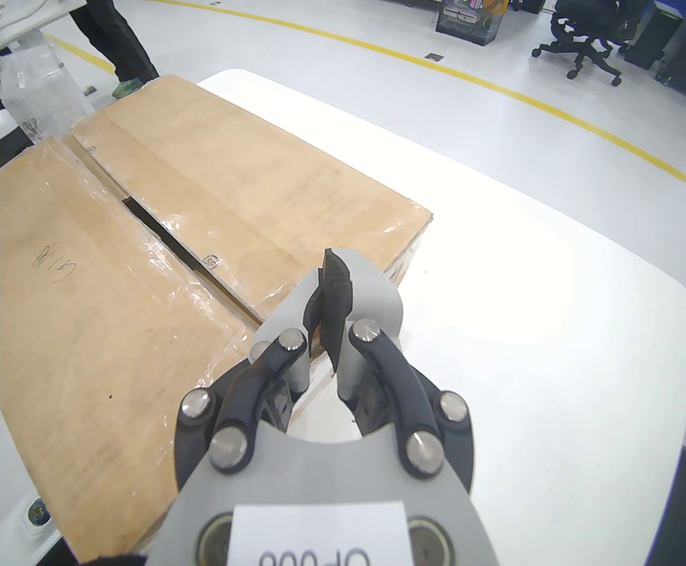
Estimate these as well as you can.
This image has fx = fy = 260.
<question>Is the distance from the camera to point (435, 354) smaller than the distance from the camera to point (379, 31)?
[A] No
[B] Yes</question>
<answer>[B] Yes</answer>
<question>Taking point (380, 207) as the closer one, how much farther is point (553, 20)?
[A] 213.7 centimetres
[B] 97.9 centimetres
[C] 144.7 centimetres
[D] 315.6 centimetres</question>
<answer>[C] 144.7 centimetres</answer>
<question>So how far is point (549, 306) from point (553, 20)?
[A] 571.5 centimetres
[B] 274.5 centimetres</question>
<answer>[B] 274.5 centimetres</answer>
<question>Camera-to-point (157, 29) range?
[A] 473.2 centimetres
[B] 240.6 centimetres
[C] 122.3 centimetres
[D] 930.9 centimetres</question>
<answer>[B] 240.6 centimetres</answer>
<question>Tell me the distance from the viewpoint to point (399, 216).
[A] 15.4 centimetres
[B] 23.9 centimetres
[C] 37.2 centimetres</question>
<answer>[A] 15.4 centimetres</answer>
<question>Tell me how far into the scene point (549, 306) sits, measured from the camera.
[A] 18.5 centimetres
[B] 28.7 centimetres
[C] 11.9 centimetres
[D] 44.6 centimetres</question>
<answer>[B] 28.7 centimetres</answer>
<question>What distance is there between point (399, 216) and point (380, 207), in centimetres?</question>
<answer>1.3 centimetres.</answer>
